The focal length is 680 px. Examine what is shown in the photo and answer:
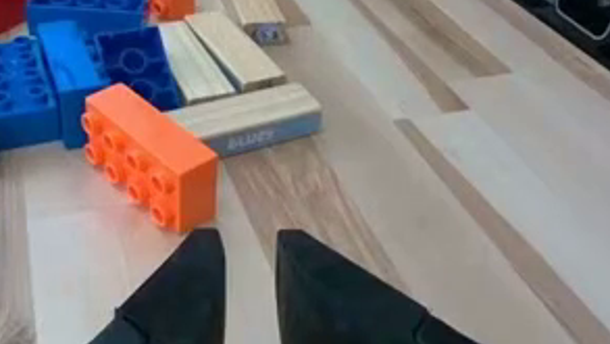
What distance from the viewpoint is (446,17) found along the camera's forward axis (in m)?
0.357

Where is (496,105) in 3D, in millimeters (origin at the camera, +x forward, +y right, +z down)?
(304, 79, -29)

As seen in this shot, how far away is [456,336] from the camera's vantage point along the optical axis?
75 mm

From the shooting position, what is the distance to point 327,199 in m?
0.250

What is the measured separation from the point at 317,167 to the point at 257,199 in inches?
1.16

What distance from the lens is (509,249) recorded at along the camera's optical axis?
0.245 m

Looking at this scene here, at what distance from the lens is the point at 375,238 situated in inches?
9.43

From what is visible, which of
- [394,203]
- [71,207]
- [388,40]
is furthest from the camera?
[388,40]

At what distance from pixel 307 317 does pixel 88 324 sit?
0.428ft

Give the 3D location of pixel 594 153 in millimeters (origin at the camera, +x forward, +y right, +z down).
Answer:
(289, 111, -8)

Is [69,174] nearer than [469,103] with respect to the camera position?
Yes

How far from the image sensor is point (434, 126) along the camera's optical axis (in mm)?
290

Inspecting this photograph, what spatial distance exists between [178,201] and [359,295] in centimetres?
14.8

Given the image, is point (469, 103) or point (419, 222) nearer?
point (419, 222)

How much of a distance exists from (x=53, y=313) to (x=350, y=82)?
168 millimetres

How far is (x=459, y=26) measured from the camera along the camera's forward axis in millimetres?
353

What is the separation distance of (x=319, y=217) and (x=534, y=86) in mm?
133

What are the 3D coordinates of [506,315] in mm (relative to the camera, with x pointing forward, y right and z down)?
(224, 61, 44)

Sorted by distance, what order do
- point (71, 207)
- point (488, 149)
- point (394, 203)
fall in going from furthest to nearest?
point (488, 149), point (394, 203), point (71, 207)

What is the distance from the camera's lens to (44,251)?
0.699 ft

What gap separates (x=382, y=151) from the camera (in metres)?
0.273

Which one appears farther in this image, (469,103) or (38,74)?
(469,103)
